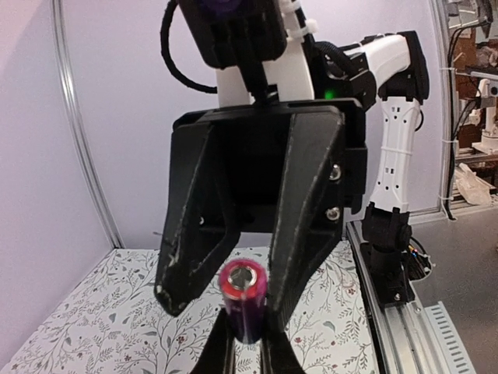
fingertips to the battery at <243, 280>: 2.0 in.
